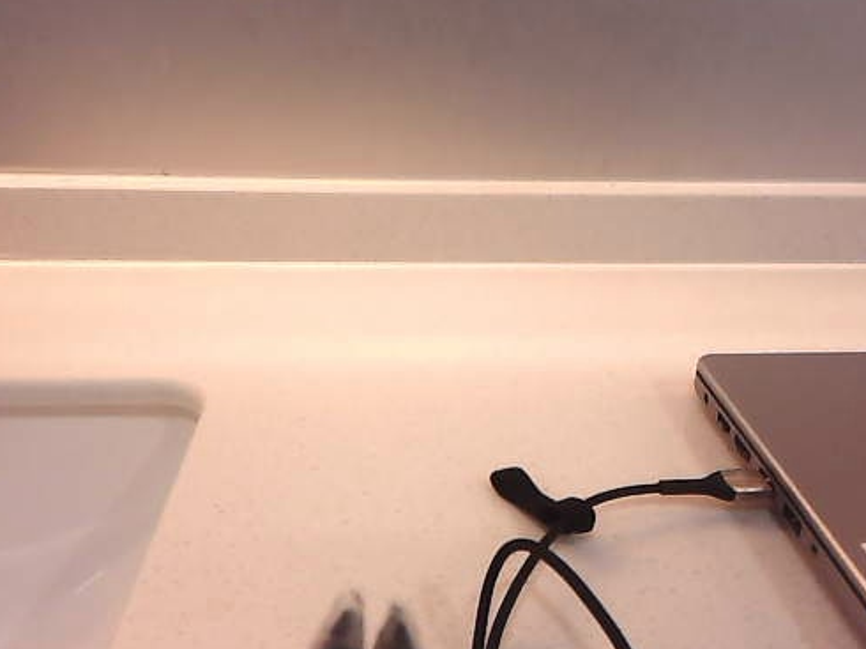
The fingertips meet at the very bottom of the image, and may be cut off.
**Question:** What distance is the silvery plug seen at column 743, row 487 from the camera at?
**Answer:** It's about 12 inches away.

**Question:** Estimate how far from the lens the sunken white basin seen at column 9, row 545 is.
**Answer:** It's about 11 inches away.

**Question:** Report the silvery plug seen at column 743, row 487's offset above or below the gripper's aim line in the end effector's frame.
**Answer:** Move the gripper 5 inches down.

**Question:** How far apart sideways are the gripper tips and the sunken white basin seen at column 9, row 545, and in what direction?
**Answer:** Close to 6 inches left.

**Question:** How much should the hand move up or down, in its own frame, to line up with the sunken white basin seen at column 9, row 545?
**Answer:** It's 5 inches down in the gripper's frame.

